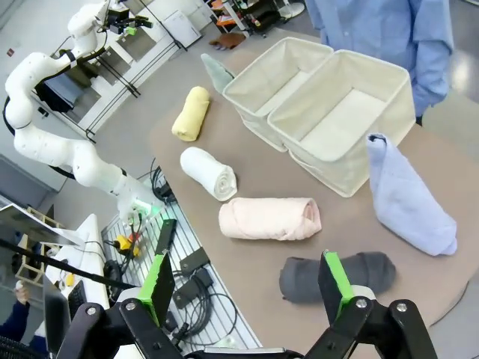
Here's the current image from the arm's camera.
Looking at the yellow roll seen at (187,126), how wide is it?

8.1 cm

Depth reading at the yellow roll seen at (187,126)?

89.4 cm

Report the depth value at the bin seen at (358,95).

66.8 cm

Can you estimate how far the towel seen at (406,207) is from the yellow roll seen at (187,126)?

71.5 cm

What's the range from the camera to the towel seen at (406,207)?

39.9 cm

